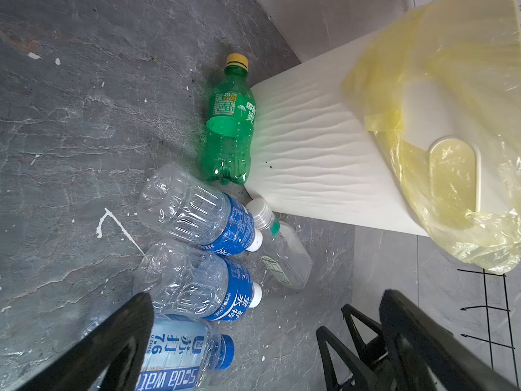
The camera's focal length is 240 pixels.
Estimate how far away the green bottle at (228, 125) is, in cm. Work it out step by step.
Physical size: about 16.3 cm
Edges: (222, 182), (236, 53)
Apparent size = sqrt((236 - 222)^2 + (182 - 53)^2) = 130 px
Depth = focal length * physical size / apparent size = 240 * 16.3 / 130 = 30.1 cm
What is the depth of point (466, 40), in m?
0.183
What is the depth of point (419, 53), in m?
0.203
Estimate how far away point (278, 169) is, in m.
0.314
